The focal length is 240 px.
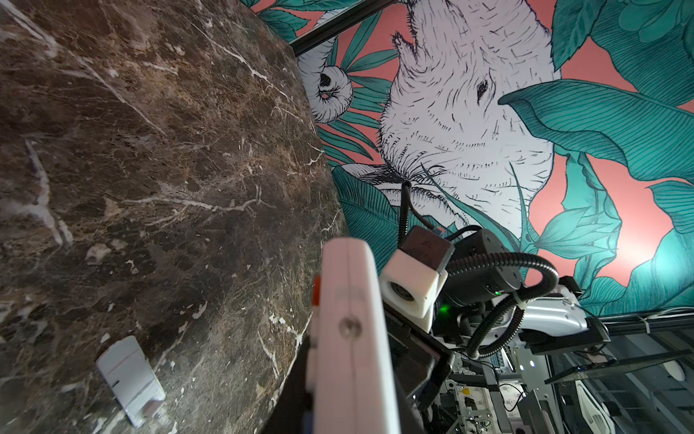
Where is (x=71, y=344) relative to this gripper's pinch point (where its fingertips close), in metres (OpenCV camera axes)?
(-0.179, 0.034, 0.069)

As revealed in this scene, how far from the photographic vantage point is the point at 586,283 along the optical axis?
69.8 centimetres

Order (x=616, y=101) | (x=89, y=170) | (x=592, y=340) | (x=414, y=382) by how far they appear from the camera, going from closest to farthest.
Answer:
(x=414, y=382)
(x=89, y=170)
(x=592, y=340)
(x=616, y=101)

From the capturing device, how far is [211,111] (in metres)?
0.342

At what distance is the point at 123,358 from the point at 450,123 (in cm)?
79.7

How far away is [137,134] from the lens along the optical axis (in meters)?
0.238

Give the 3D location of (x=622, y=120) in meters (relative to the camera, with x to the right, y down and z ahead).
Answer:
(0.702, -0.205, 0.601)

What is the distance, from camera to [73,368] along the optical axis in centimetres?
16.1

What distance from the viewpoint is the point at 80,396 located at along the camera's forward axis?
16.1 cm

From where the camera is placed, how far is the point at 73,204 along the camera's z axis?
0.182 m

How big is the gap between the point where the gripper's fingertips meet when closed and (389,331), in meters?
0.114

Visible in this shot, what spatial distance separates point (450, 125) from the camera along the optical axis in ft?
2.343

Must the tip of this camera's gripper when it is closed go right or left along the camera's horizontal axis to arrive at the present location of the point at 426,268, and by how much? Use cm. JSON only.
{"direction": "right", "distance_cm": 5.5}

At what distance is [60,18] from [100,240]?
0.179 metres

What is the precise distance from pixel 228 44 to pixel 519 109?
2.365 feet

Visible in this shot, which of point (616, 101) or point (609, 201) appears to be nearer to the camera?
point (616, 101)

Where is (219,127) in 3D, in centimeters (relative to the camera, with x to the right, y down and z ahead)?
(-17.2, -11.0, 35.0)

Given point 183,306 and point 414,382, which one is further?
point 183,306

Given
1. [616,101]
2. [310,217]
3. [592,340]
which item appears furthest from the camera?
[616,101]

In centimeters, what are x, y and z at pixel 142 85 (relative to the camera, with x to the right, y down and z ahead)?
(-20.7, -12.1, 25.6)

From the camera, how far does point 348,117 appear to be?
2.590 feet

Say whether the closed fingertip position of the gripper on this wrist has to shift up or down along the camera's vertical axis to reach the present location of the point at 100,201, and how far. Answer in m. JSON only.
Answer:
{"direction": "up", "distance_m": 0.057}

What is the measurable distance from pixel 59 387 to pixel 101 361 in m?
0.021

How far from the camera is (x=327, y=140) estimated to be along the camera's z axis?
82.1 centimetres

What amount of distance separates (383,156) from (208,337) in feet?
2.168

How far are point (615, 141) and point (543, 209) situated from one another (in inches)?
8.41
